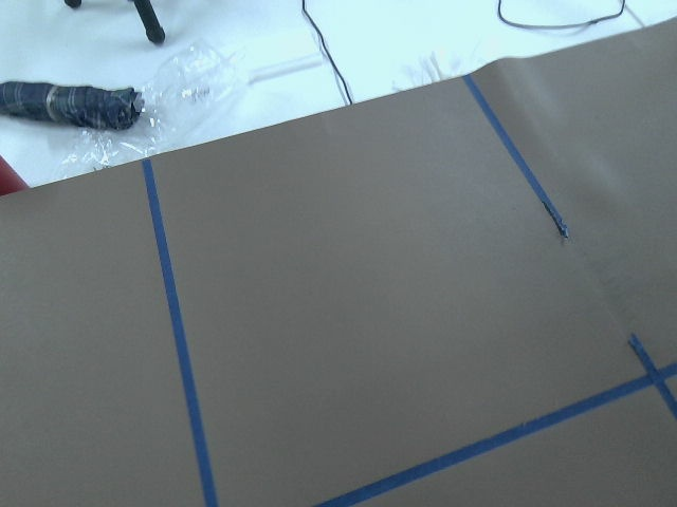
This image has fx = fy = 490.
pixel (418, 473) or pixel (476, 78) in front: pixel (418, 473)
camera range to pixel (650, 482): 16.0 inches
depth of pixel (102, 167): 26.2 inches
sensor-to-pixel (494, 354) distance: 17.9 inches
